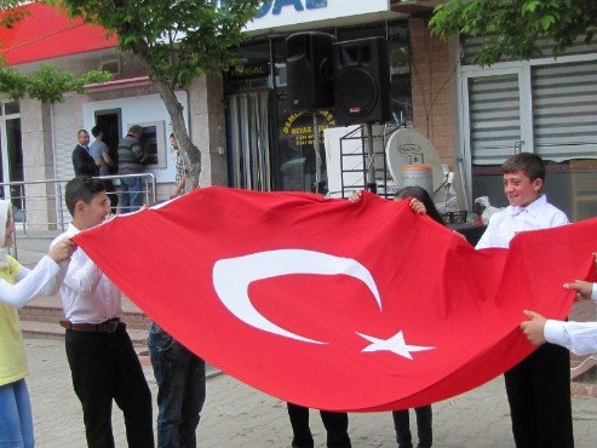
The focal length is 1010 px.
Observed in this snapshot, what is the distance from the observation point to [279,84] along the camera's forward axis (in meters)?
17.5

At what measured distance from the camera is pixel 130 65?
1913 centimetres

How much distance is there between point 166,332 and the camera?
597 centimetres

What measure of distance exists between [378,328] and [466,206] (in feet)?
34.2

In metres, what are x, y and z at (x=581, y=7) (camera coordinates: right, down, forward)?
(2.27, -1.73, 8.25)

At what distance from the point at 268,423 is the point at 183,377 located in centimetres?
168

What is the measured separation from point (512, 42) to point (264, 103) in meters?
9.38

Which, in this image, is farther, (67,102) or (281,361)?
(67,102)

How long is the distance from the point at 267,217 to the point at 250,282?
17.4 inches

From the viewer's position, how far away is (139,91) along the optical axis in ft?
62.7

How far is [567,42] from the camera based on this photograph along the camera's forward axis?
850cm

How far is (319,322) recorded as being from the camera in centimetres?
560

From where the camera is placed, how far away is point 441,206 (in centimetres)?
1507

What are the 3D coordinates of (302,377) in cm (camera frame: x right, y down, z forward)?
(2, 79, 521)

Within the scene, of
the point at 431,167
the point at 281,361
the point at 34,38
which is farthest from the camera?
the point at 34,38

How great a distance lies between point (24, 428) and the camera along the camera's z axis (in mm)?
5405

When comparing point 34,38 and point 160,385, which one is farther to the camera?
point 34,38

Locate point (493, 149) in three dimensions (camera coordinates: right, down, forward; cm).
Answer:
(299, -114, 1569)

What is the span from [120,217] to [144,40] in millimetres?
5528

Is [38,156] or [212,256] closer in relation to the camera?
[212,256]

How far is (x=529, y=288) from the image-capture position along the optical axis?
5.23 meters

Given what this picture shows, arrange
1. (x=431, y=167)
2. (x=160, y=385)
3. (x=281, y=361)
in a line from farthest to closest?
1. (x=431, y=167)
2. (x=160, y=385)
3. (x=281, y=361)

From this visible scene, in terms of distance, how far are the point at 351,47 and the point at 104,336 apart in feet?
18.8
